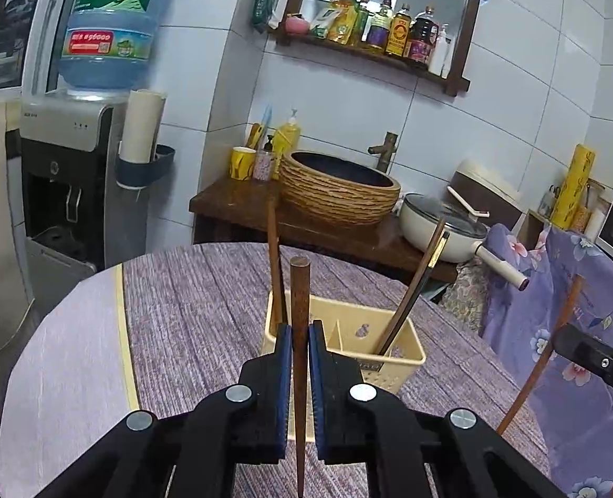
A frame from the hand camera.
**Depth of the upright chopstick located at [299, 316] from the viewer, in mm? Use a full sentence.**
The distance between the camera and the upright chopstick located at [299, 316] comes out to 115 mm.

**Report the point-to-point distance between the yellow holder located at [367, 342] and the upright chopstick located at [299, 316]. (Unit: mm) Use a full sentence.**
The straight-line distance between the yellow holder located at [367, 342] and the upright chopstick located at [299, 316] is 232 mm.

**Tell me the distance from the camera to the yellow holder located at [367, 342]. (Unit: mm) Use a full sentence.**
The photo places the yellow holder located at [367, 342] at a depth of 325 mm.

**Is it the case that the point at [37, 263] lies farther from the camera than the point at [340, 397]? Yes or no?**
Yes

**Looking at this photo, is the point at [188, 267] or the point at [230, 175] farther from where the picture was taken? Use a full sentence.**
Measured from the camera, the farther of the point at [188, 267] and the point at [230, 175] is the point at [230, 175].

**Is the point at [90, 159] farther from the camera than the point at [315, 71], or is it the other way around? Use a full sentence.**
Of the point at [90, 159] and the point at [315, 71], the camera is farther from the point at [315, 71].

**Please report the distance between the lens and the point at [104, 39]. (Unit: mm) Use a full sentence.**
The distance from the camera to the point at [104, 39] is 516 mm.

